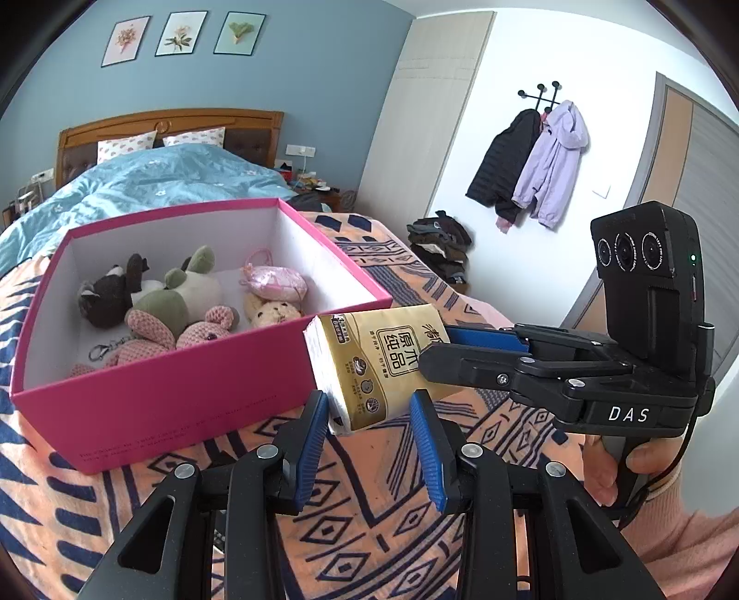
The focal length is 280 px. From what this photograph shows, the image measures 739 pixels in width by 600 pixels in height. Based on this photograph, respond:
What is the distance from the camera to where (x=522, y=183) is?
1.129 metres

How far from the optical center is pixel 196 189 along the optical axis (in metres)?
0.906

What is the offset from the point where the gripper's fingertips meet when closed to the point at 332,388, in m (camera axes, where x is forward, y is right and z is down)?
(-0.013, -0.016, -0.008)

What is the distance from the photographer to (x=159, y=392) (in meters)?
0.129

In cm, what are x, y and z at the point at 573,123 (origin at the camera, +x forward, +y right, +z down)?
(83.4, 96.1, -96.8)

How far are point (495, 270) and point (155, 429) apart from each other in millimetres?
1680

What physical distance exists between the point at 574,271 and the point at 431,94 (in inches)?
61.54

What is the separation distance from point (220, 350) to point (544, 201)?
1475 mm

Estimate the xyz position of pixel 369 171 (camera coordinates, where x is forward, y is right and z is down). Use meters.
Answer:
(2.200, -0.019, -1.334)

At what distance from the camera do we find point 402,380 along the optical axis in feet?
0.412

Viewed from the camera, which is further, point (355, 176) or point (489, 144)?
point (355, 176)

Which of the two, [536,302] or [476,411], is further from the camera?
[536,302]

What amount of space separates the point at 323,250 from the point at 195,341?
0.159 m

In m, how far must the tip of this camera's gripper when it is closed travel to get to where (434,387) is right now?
0.031

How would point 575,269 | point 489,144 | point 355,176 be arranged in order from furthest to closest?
point 355,176 > point 489,144 > point 575,269

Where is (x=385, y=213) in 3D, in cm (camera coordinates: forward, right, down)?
(216.5, 10.9, -90.2)

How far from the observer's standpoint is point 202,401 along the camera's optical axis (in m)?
0.159

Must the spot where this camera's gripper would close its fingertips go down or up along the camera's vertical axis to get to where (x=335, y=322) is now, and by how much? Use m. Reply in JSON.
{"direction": "up", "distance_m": 0.036}

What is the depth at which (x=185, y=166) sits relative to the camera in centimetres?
108.5

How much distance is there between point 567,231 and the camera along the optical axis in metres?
1.127

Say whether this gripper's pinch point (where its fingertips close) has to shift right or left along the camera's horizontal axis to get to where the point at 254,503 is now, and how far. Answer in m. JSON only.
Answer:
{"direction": "left", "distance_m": 0.028}

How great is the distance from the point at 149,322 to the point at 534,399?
0.248 metres

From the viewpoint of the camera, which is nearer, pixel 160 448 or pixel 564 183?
pixel 160 448

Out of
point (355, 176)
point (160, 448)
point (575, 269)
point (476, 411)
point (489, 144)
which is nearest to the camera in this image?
point (160, 448)

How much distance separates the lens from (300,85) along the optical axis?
1.502m

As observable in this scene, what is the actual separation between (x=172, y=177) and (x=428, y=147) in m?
1.619

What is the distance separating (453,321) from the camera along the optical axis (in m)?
0.430
